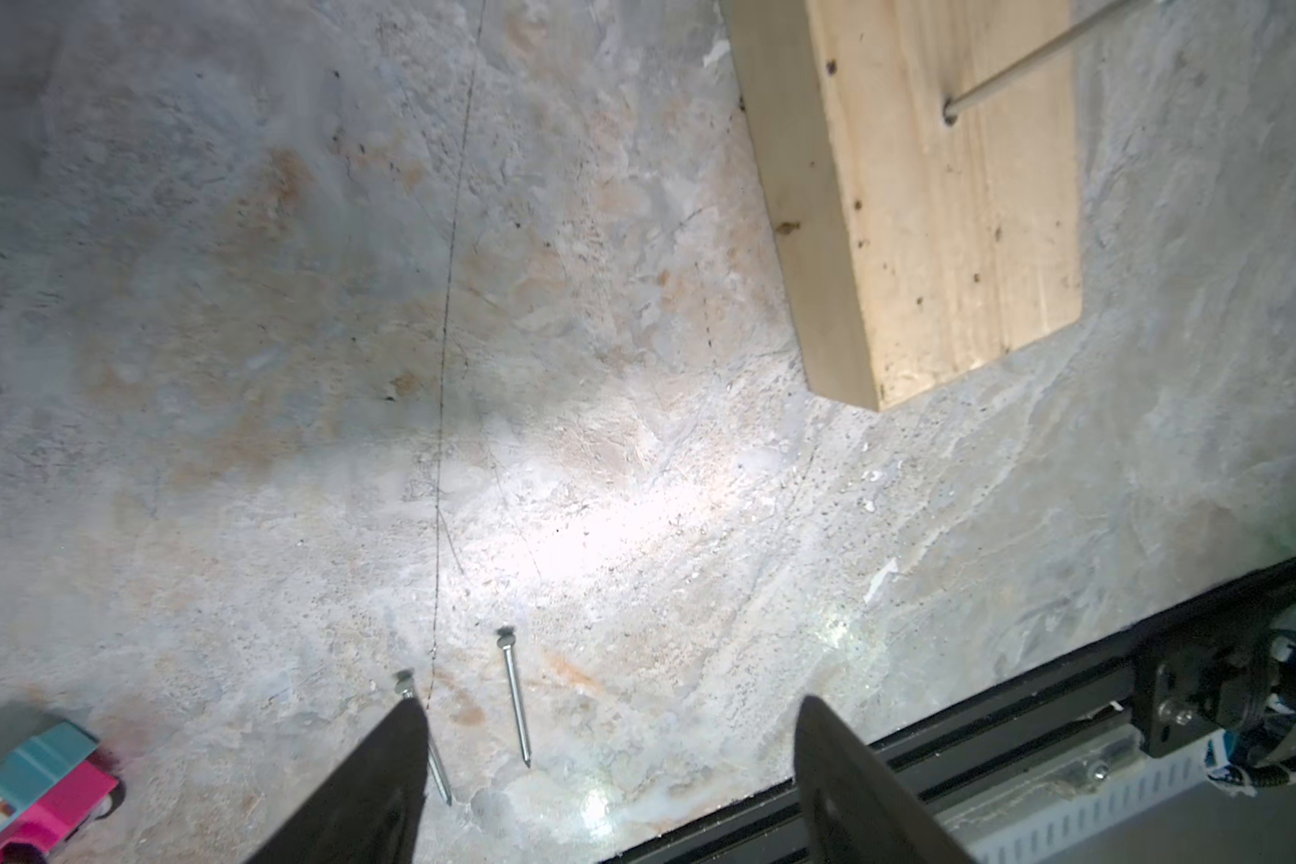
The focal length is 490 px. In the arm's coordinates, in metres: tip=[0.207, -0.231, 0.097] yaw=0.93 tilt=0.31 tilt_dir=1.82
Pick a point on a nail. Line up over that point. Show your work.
Nail: at (1033, 61)
Where the gripper would land: (561, 527)
Gap right in the image: about 0.104 m
Gap up in the image: about 0.124 m
Image right, in the arm's axes = (cos(yaw), sin(yaw)) = (cos(0.93), sin(0.93)) = (0.598, 0.802)
Image up, in the arm's axes = (-sin(yaw), cos(yaw)) = (-0.802, 0.598)
Move = gap right * image right + gap up * image up = 0.104 * (0.598, 0.802) + 0.124 * (-0.802, 0.598) = (-0.037, 0.158) m
Target = tip + move = (0.207, -0.231) + (-0.037, 0.158) = (0.170, -0.073) m
Distance to move = sqrt((-0.037)^2 + 0.158^2) = 0.162 m
Lined up to begin with (within 0.02 m)? 0.162 >= 0.02, so no
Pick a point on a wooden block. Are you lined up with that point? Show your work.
Wooden block: at (952, 225)
Where the gripper would land: (561, 527)
Gap right in the image: about 0.112 m
Gap up in the image: about 0.096 m
Image right, in the arm's axes = (cos(yaw), sin(yaw)) = (cos(0.93), sin(0.93)) = (0.598, 0.802)
Image up, in the arm's axes = (-sin(yaw), cos(yaw)) = (-0.802, 0.598)
Move = gap right * image right + gap up * image up = 0.112 * (0.598, 0.802) + 0.096 * (-0.802, 0.598) = (-0.010, 0.147) m
Target = tip + move = (0.207, -0.231) + (-0.010, 0.147) = (0.197, -0.084) m
Distance to move = sqrt((-0.010)^2 + 0.147^2) = 0.147 m
Lined up (within 0.02 m)? 0.147 >= 0.02, so no
